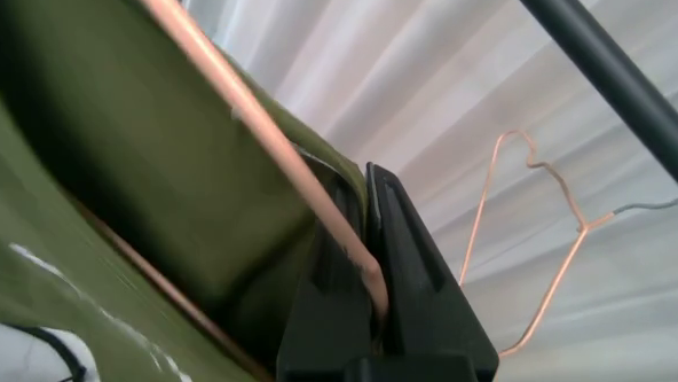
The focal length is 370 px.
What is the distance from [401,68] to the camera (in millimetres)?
998

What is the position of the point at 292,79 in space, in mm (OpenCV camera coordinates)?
(-159, -381, 1264)

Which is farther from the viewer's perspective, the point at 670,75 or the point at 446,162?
the point at 446,162

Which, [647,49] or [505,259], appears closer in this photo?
[647,49]

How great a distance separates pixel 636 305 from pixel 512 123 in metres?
0.50

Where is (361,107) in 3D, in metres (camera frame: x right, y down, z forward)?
(0.068, -0.256, 1.134)

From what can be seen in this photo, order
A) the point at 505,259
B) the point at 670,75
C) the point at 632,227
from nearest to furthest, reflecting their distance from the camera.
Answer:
1. the point at 670,75
2. the point at 632,227
3. the point at 505,259

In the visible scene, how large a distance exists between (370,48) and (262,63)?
44.9 cm

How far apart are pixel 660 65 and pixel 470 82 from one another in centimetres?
35.2

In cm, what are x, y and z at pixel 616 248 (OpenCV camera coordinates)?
(61.9, 12.7, 83.3)

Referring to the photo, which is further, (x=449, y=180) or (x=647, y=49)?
(x=449, y=180)

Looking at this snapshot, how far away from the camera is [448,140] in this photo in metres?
1.00

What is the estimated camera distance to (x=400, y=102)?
1044 mm

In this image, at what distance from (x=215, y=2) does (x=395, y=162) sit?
89.8cm

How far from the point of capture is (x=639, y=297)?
84.3 cm

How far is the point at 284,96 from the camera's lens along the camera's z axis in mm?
1319

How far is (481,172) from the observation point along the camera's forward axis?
956mm

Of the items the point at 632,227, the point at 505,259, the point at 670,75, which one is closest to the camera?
the point at 670,75

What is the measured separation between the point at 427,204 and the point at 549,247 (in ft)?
1.09

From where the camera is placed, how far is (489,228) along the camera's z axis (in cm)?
101.3

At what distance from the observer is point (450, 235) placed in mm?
1097

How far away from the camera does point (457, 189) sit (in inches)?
40.82

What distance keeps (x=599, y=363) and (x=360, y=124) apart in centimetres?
91.1
